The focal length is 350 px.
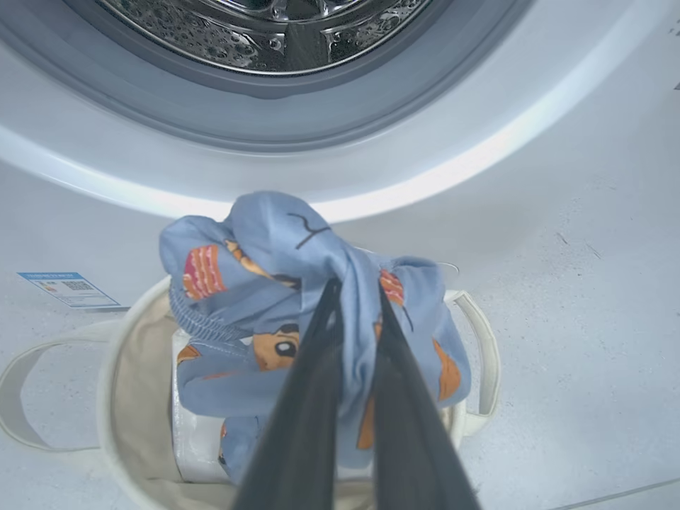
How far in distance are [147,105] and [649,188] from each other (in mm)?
1020

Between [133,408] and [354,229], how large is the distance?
265 millimetres

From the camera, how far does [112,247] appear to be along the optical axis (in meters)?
0.372

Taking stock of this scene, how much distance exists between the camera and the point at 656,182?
0.773 metres

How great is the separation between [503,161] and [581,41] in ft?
0.333

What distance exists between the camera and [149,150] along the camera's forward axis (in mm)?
280

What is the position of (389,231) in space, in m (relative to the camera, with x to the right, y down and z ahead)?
(0.055, -0.024, 0.373)

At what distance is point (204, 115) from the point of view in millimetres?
273

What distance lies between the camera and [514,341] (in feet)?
1.847

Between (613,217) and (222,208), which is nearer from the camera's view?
(222,208)

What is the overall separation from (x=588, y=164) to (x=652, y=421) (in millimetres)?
506

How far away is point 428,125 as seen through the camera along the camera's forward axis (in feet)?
0.865

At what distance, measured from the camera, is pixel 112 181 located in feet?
0.992

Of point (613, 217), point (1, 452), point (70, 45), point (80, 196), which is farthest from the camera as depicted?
point (613, 217)

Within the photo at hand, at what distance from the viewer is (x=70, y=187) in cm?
28.6

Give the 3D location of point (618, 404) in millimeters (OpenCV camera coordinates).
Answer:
(451, 244, 524)

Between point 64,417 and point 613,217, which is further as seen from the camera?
point 613,217

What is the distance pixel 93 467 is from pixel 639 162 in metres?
1.160

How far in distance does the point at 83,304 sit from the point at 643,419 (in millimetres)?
877

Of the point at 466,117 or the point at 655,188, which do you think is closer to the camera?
the point at 466,117

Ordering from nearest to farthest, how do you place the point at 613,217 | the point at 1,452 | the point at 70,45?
the point at 70,45 → the point at 1,452 → the point at 613,217

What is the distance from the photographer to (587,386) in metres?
0.535

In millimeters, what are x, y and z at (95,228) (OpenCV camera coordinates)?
(-229, -25, 339)
